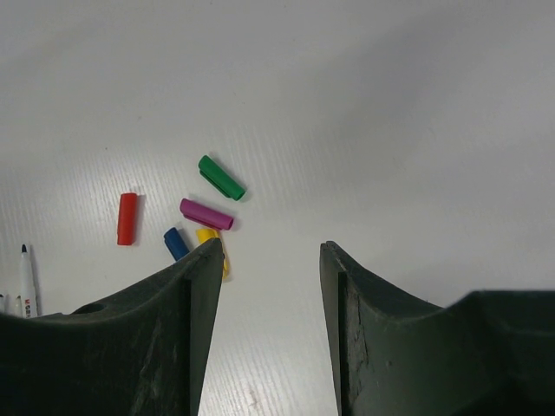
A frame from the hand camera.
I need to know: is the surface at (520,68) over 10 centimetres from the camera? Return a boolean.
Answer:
true
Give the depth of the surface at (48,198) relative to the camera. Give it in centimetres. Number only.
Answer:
28.5
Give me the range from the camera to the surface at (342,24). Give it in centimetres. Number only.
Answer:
26.2
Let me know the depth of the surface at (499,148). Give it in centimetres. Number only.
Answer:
24.3
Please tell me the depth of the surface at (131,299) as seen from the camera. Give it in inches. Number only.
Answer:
3.0
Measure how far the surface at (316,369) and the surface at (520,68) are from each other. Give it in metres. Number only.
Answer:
0.266
